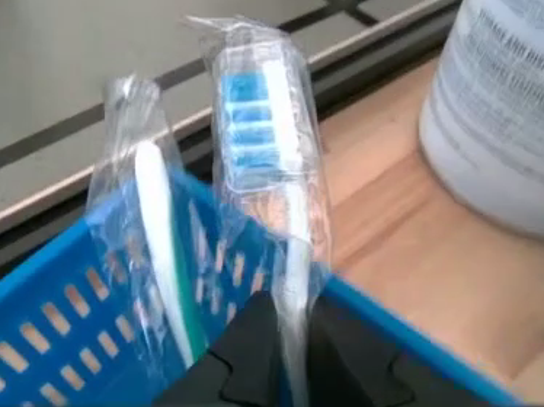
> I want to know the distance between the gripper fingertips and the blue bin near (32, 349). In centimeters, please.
6.8
